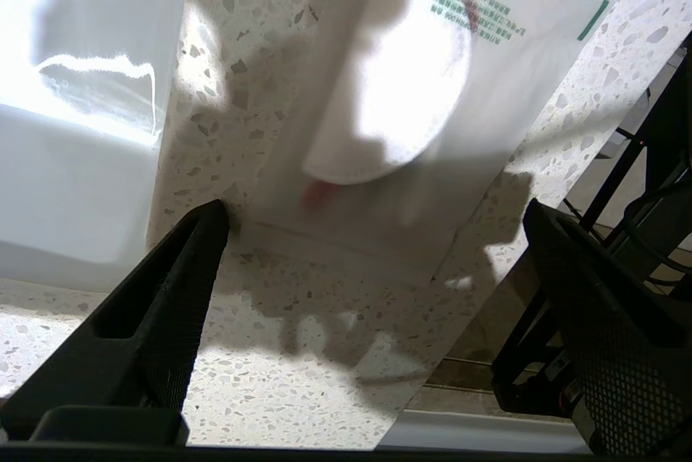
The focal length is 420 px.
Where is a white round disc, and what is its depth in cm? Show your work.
Position in the image: (393, 96)
Edge pixels: (339, 70), (450, 116)
Size in the image = √((450 − 339)² + (116 − 70)²) = 120 px
Physical size ≈ 3.3 cm
Depth = focal length × physical size / size in the image = 420 × 3.3 / 120 = 11.6 cm
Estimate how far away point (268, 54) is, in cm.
10.4
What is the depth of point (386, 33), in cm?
10.4
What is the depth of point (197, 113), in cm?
11.0
